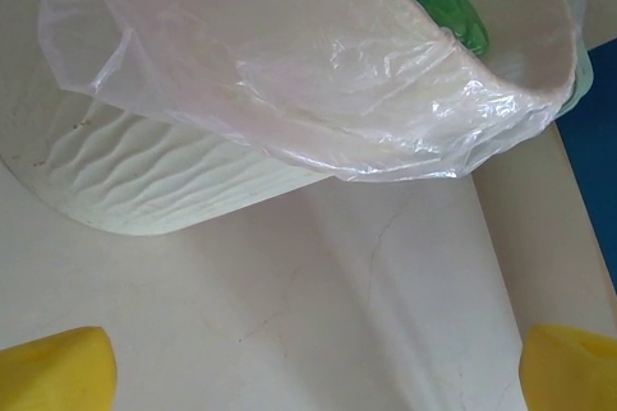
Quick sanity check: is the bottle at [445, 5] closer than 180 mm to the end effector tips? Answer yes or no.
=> no
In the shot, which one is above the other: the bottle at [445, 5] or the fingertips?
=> the bottle at [445, 5]
